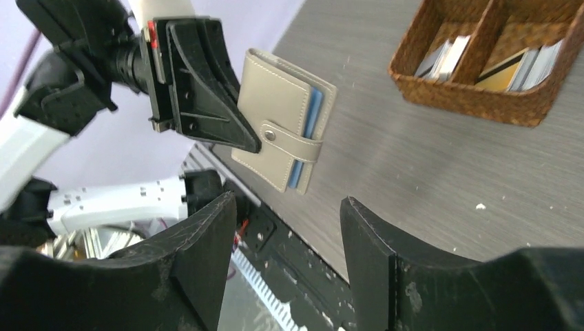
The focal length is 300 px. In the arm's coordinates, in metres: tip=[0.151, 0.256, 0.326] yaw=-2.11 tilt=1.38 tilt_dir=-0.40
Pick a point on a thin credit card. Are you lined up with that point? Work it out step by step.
Thin credit card: at (315, 93)
Where the gripper would land if it went straight down: (442, 267)
Offset right in the image ≈ 0.002 m
Offset up in the image ≈ 0.085 m
Image right, in the arm's axes = (cos(yaw), sin(yaw)) = (cos(-2.11), sin(-2.11)) = (-0.513, -0.858)
Image up, in the arm's axes = (-sin(yaw), cos(yaw)) = (0.858, -0.513)
Move = offset right * image right + offset up * image up = 0.002 * (-0.513, -0.858) + 0.085 * (0.858, -0.513) = (0.072, -0.045) m
New position = tip + move = (0.151, 0.256) + (0.072, -0.045) = (0.223, 0.211) m
Distance to move = sqrt(0.072^2 + (-0.045)^2) = 0.085 m
Lined up (within 0.02 m)? 0.085 >= 0.02, so no
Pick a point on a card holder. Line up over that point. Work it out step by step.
Card holder: at (278, 84)
Where the gripper would land if it went straight down: (442, 267)
Offset right in the image ≈ -0.021 m
Offset up in the image ≈ 0.096 m
Image right, in the arm's axes = (cos(yaw), sin(yaw)) = (cos(-2.11), sin(-2.11)) = (-0.513, -0.858)
Image up, in the arm's axes = (-sin(yaw), cos(yaw)) = (0.858, -0.513)
Move = offset right * image right + offset up * image up = -0.021 * (-0.513, -0.858) + 0.096 * (0.858, -0.513) = (0.093, -0.031) m
New position = tip + move = (0.151, 0.256) + (0.093, -0.031) = (0.244, 0.225) m
Distance to move = sqrt(0.093^2 + (-0.031)^2) = 0.098 m
Lined up already (within 0.02 m)? 0.098 >= 0.02, so no
